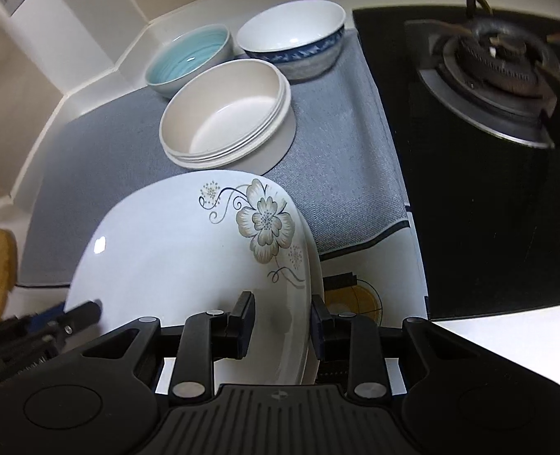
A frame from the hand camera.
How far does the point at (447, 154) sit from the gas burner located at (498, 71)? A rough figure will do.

4 in

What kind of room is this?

A kitchen

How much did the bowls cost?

Can't tell from the photo

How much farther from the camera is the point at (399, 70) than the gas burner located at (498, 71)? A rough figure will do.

3 in

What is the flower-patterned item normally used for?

Serving food

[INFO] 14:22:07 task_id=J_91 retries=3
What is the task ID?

J_91

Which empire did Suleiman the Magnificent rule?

The Ottoman Empire

